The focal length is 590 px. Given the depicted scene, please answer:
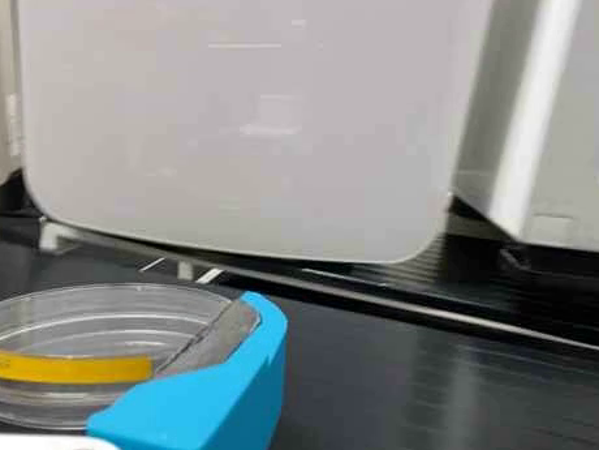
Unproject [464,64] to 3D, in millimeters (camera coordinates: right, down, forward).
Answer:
(88, -86, 329)

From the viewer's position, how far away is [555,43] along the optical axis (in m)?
0.304

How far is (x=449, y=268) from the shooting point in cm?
39.8

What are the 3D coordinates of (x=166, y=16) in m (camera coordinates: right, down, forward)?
(-0.078, -0.121, 0.346)

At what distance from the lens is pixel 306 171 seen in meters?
0.358

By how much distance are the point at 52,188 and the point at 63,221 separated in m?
0.023

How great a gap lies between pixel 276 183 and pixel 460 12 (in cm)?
13.6

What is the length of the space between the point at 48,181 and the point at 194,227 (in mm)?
103

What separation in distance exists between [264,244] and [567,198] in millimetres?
173

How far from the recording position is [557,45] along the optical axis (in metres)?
0.303

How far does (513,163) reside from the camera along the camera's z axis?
1.108 feet

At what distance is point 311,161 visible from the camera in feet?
1.168

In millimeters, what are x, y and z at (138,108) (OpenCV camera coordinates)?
(-100, -72, 364)

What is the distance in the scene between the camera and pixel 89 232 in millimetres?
401

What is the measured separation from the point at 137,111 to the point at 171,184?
4.9cm

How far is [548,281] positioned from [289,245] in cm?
14.9

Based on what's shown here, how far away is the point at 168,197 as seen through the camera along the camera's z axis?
0.377 metres

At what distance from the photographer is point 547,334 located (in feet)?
1.109
